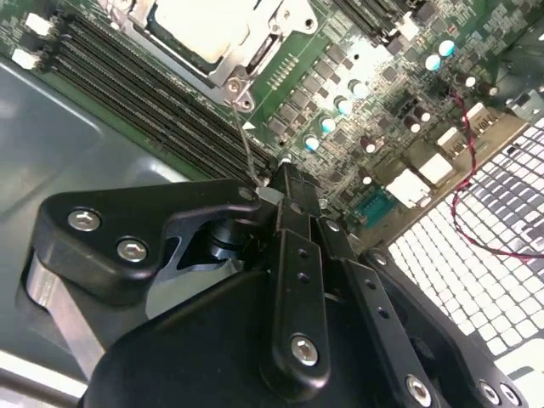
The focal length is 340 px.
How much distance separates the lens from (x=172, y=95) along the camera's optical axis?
196 mm

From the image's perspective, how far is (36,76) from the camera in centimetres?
19.2

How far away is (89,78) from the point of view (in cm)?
19.2

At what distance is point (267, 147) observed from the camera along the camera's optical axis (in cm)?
21.5

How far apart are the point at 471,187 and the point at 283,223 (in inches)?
5.10

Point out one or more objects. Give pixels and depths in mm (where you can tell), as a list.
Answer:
- cpu cover (277, 26): 178 mm
- thin wire locking lever (246, 140)

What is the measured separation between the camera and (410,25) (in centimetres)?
16.5

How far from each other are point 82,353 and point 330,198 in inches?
7.44

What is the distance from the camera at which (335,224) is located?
0.126 m

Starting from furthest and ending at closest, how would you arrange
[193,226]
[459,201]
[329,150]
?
[329,150] → [459,201] → [193,226]

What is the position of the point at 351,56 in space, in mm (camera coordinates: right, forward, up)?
(46, 189, 82)

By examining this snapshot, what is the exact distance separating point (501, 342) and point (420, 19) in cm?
14.9

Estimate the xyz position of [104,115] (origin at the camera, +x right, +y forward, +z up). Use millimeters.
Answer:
(-100, 203, 53)

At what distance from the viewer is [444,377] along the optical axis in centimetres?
8.4

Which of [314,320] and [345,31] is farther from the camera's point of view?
[345,31]

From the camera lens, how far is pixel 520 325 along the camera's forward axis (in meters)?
0.125

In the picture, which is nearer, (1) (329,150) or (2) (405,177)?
(2) (405,177)

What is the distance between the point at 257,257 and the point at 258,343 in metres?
0.043
